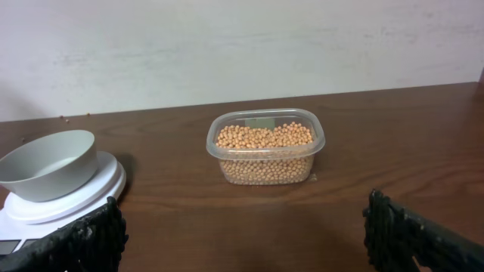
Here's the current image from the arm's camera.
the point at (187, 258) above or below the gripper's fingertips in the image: below
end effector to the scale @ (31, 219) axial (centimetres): 14.9
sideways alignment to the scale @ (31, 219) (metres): left 0.250
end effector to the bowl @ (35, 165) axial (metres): 0.233
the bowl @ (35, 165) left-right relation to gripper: left
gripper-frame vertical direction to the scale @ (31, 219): down
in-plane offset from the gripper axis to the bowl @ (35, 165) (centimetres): left 30.2 / down 11.8
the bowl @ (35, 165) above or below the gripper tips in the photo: above
